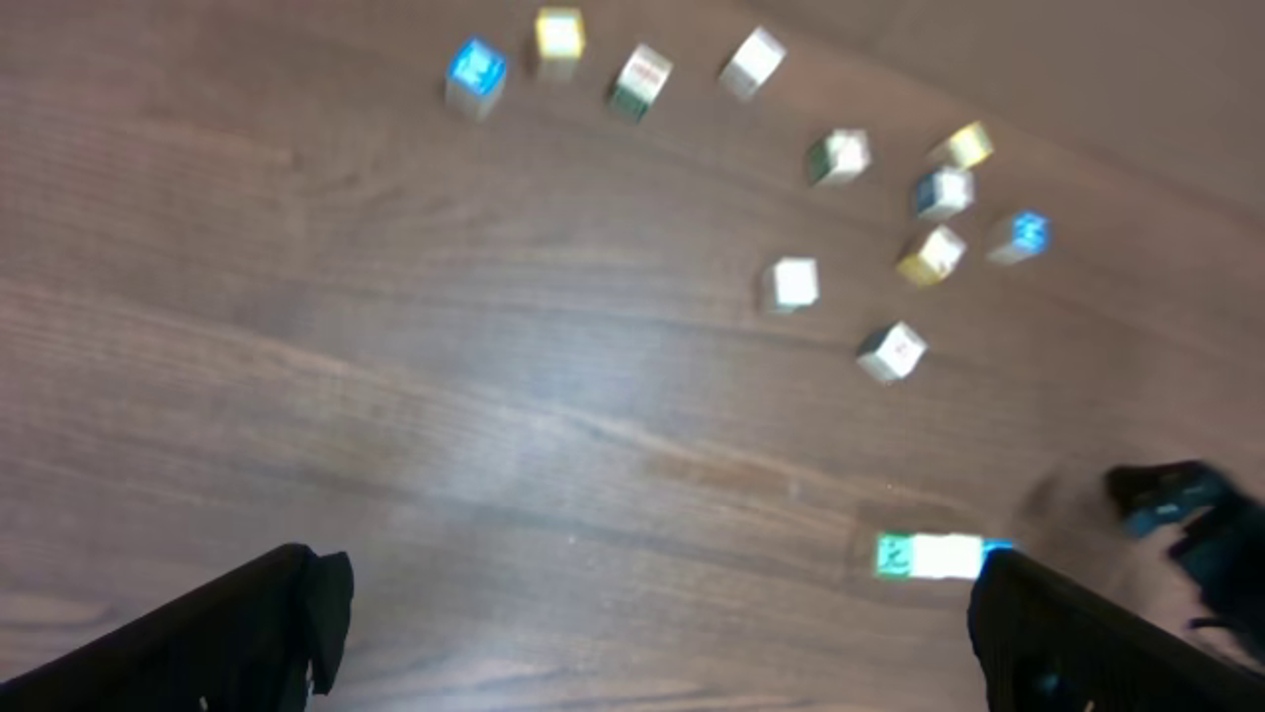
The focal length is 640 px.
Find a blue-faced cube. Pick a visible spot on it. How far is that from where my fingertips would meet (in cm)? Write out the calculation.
Where the fingertips would meet: pixel (628, 585), depth ≈ 9.5 cm
Blue-faced cube: pixel (477, 70), depth ≈ 42.9 cm
Ahead = object depth - fingertip depth = 42.9 - 9.5 = 33.4 cm
Right of the fingertips ≈ -10.4 cm
Down from the fingertips ≈ -22.7 cm
Straight-line distance = √(ahead² + right² + down²) = √(33.4² + (-10.4)² + (-22.7)²) = 41.7 cm
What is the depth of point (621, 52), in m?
0.500
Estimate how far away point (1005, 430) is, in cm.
54.8
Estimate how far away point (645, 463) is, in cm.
45.0
